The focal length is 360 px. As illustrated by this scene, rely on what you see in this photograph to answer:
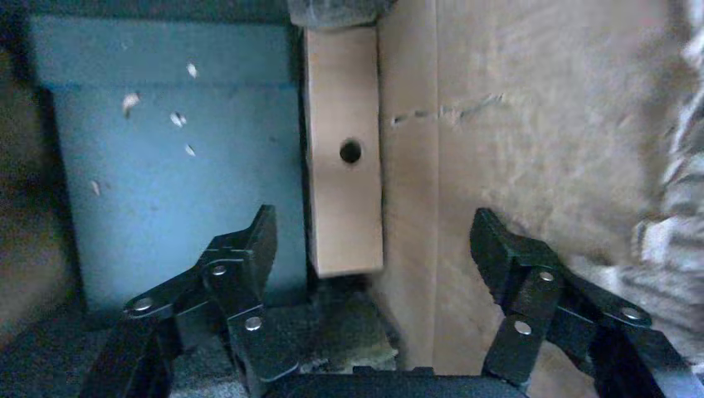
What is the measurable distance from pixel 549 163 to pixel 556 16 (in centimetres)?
5.1

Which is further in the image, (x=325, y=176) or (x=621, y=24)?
(x=325, y=176)

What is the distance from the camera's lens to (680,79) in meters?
0.093

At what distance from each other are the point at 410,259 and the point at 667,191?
0.158m

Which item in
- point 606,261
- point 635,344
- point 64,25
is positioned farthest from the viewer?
point 64,25

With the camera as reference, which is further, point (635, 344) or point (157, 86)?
point (157, 86)

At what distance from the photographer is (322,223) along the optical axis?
0.888 ft

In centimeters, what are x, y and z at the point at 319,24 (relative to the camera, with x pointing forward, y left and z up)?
(23.0, 2.2, 11.4)

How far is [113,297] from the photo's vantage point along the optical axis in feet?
0.912

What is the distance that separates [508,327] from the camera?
8.7cm

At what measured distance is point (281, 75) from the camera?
0.260 metres

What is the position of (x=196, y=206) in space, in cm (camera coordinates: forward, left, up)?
(28.0, 12.2, -0.2)

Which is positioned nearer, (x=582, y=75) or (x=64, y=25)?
(x=582, y=75)

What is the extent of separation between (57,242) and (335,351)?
23.9 centimetres

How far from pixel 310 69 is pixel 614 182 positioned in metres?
0.194

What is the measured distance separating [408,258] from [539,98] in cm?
13.9

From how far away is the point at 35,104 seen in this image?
254 millimetres

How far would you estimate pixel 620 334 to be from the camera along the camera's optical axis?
0.290 ft

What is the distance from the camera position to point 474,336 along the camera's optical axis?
7.20 inches

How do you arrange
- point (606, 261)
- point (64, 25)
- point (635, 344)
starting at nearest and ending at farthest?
point (635, 344)
point (606, 261)
point (64, 25)

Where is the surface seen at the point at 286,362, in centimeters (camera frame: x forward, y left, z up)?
(7.4, 1.4, -3.3)

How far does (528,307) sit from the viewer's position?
0.094m

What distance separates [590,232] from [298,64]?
0.217 metres
